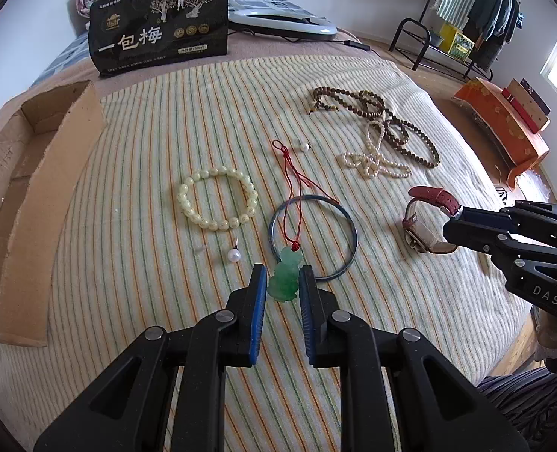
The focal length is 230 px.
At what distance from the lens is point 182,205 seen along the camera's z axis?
164 mm

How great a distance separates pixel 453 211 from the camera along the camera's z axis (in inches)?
5.43

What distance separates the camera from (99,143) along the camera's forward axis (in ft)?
0.600

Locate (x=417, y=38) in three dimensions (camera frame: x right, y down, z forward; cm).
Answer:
(105.2, -139.6, 106.3)

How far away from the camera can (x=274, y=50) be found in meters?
0.314

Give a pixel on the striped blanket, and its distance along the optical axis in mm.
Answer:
(137, 277), 140 mm

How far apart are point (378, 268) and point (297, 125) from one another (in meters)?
0.159

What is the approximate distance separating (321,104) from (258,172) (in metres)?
0.126

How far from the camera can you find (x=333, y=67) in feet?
0.994

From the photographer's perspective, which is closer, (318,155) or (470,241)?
(470,241)

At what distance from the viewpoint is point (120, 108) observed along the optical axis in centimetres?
20.9

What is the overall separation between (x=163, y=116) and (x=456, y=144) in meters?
0.416

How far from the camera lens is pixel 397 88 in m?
0.301

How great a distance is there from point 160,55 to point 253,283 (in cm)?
37.3

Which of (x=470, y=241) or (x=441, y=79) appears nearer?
(x=470, y=241)

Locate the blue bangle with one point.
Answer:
(350,220)

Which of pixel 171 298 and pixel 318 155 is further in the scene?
pixel 318 155

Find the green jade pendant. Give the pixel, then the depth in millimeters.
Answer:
[286, 277], 125 millimeters

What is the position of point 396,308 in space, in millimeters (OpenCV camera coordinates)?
(91, 65, 156)

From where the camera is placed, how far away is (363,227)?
183 mm
